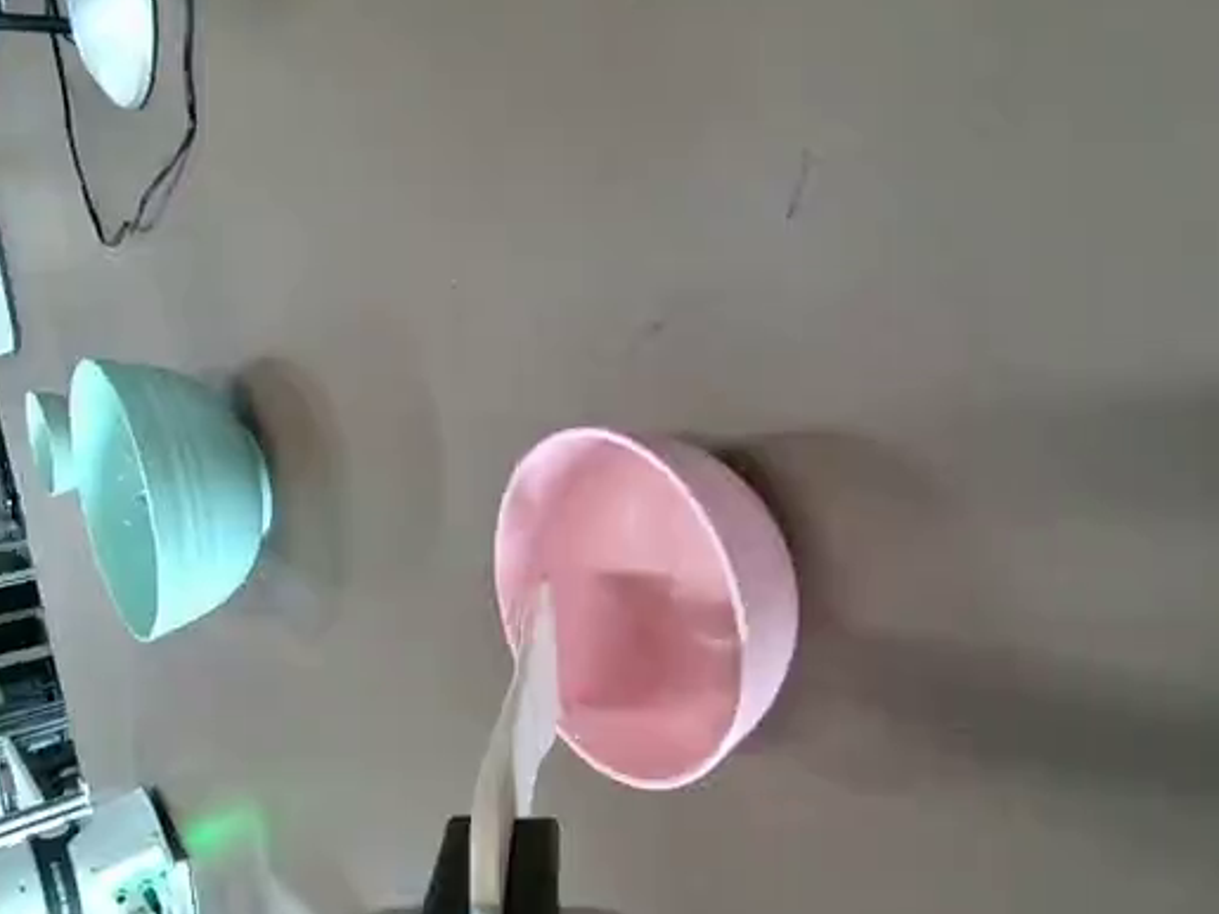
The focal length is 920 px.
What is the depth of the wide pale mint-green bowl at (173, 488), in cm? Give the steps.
True span ≈ 16.9 cm
Edge pixels: (143, 365), (205, 613)
Apparent span = √((205 - 143)² + (613 - 365)²) = 256 px
Depth = focal length × true span / apparent span = 920 × 16.9 / 256 = 60.7 cm
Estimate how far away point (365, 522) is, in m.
0.552
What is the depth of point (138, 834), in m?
1.132
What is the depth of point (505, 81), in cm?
37.2
